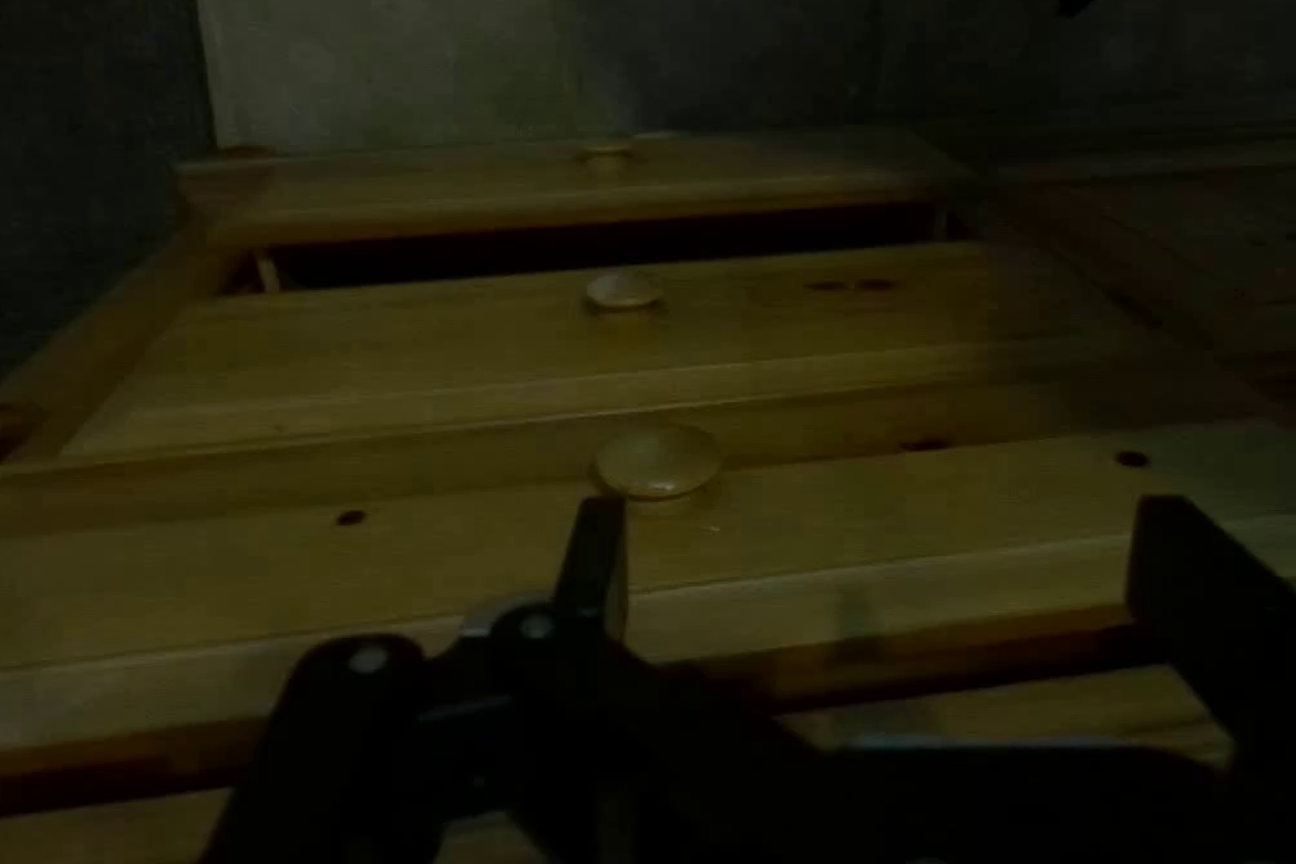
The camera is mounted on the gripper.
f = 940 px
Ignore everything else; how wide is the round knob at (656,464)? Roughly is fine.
2 inches.
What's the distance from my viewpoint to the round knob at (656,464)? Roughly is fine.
13 inches.
